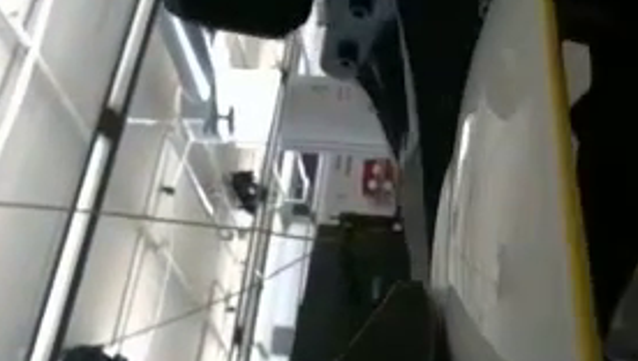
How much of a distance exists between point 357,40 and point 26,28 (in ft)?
12.639

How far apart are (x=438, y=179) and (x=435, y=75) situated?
0.076 feet

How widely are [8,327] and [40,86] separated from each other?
3.905ft

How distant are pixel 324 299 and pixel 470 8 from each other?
289.4cm

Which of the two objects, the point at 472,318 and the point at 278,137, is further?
the point at 278,137

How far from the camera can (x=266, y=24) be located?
21.4 cm

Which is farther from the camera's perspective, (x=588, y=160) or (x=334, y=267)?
(x=334, y=267)

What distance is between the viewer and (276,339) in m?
4.801

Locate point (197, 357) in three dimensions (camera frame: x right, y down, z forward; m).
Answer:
(-0.759, 1.128, 4.862)

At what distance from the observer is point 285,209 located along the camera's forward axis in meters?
5.173

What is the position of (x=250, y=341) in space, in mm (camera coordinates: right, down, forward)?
(-416, 1012, 4779)

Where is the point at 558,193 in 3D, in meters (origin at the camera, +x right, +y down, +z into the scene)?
(0.023, 0.001, 0.070)

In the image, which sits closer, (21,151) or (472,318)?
(472,318)

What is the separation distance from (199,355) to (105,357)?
1.879 ft

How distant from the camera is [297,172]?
528.1 centimetres

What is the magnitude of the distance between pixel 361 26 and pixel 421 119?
1.35 inches

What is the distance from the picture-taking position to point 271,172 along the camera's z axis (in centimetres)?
516.9

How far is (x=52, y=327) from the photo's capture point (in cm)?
273.4

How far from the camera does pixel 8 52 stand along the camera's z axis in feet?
11.990

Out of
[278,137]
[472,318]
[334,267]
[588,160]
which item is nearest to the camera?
[472,318]

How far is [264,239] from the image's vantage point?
16.697ft

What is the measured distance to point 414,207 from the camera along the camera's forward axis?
0.174m

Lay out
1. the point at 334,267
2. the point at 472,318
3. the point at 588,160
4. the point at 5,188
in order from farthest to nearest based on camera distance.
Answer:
1. the point at 5,188
2. the point at 334,267
3. the point at 588,160
4. the point at 472,318
